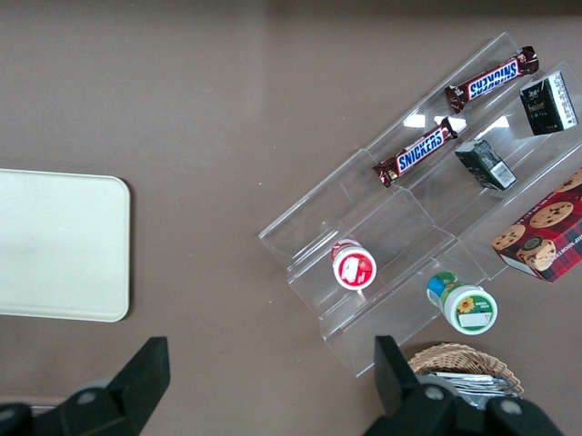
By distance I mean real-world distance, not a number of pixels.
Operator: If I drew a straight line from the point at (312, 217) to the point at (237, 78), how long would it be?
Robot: 25.7cm
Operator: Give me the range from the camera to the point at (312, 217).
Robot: 60.6cm
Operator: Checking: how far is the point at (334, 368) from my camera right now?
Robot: 63.9cm
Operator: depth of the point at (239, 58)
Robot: 58.2cm
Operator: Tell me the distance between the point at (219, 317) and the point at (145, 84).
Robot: 41.3cm
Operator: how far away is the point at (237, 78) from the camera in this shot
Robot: 58.6cm
